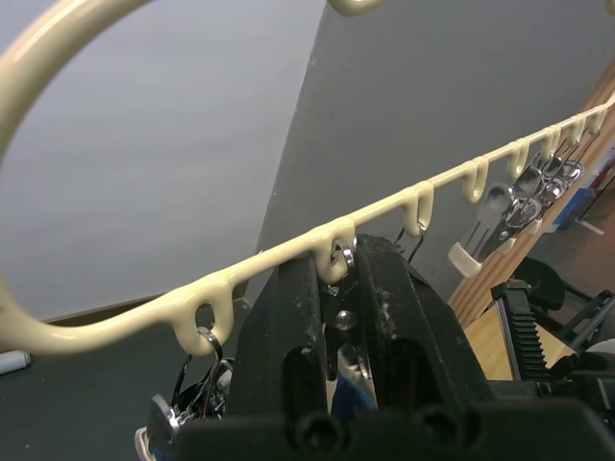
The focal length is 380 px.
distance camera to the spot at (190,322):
7.7cm.
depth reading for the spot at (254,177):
105.3cm.
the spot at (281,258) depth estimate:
8.3cm.
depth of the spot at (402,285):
7.4cm.
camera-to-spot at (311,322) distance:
6.7cm.
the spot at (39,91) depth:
6.7cm.
